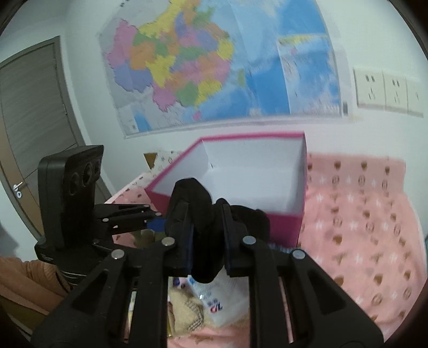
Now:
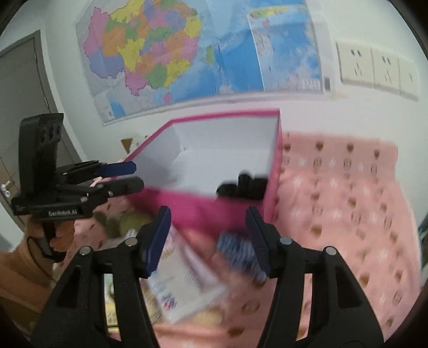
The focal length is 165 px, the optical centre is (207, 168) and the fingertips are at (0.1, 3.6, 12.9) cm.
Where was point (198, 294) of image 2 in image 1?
[240, 299]
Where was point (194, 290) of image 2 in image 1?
[237, 295]
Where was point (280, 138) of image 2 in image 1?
[306, 159]
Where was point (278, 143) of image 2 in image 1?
[307, 164]
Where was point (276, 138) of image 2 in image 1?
[302, 159]
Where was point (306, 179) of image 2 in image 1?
[327, 195]
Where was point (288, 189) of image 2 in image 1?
[312, 204]
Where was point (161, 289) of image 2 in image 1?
[207, 296]
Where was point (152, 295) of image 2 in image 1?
[198, 301]
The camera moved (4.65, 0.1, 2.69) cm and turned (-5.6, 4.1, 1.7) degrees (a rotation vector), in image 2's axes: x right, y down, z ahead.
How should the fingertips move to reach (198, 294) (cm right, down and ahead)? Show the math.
Match in image 1: (240, 299)
Lens distortion: too large to triangulate
Depth: about 15.2 cm
Right of the camera: about -1.1 cm
Down from the camera: about 14.9 cm
Offset = (right, down, depth) - fingertips = (-1.1, 14.9, 15.2) - (0.1, 3.6, 12.9) = (-1.2, 11.3, 2.3) cm
If I closed now, would that point be between the fingertips? no
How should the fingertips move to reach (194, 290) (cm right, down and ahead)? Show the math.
Match in image 1: (237, 295)
Lens distortion: too large to triangulate
Depth: about 15.7 cm
Right of the camera: about -1.5 cm
Down from the camera: about 14.6 cm
Offset = (right, down, depth) - fingertips = (-1.5, 14.6, 15.7) - (0.1, 3.6, 12.9) = (-1.6, 11.0, 2.8) cm
If I closed now, would that point be between the fingertips? no
